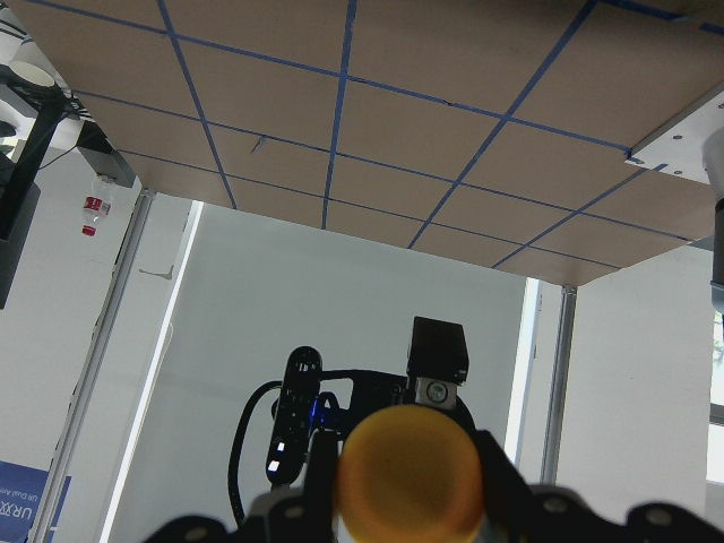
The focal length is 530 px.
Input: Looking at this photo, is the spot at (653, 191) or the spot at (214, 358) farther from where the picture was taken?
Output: the spot at (214, 358)
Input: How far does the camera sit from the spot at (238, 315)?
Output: approximately 242.4 cm
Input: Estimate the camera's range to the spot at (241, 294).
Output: approximately 243.7 cm
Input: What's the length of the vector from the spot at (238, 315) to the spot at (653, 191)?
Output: approximately 191.0 cm
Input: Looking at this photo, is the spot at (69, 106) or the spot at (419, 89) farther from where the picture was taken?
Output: the spot at (69, 106)
